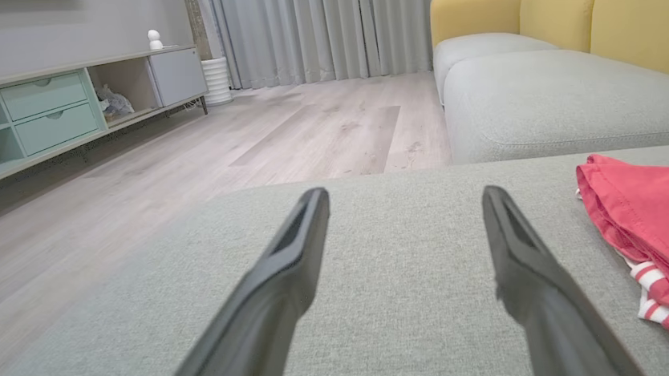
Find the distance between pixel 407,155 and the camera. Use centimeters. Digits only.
159.0
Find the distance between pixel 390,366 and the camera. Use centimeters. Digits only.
22.7
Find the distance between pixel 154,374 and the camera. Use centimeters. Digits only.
27.0
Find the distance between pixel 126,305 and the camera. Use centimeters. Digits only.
35.5
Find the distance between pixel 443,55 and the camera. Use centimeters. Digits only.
202.7
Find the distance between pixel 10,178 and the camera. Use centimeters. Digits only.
214.4
